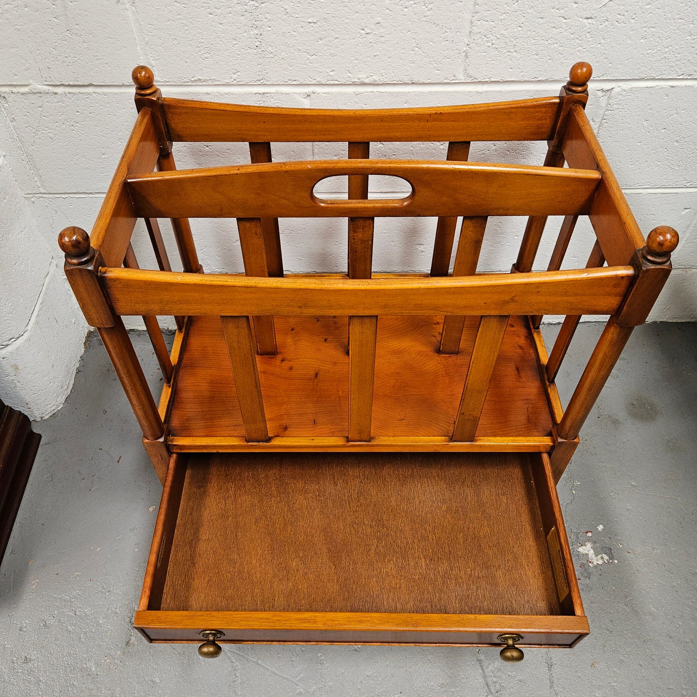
the open wooden drawer end-to-end length: 42.8 cm
the wooden side rail at (367, 295) major axis length: 45.5 cm
approx. length of the wooden base panel at (324, 383): 40.8 cm
the curved top rail at (423, 198) maximum length: 45.3 cm
